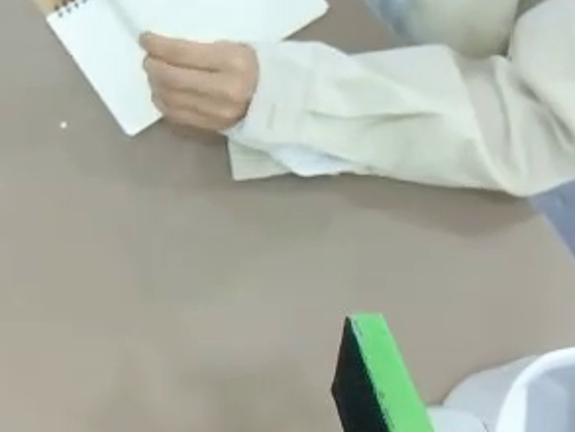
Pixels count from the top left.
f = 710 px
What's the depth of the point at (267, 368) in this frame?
It's 52.1cm away.
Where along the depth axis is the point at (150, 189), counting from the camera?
I'd estimate 55.1cm.
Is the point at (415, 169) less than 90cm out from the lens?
Yep
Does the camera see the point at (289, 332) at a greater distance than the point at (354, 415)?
Yep
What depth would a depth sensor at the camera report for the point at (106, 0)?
59.1cm from the camera.
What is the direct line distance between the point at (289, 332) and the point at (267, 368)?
Roughly 3.1cm in a straight line.
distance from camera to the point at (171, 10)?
59.8cm from the camera.
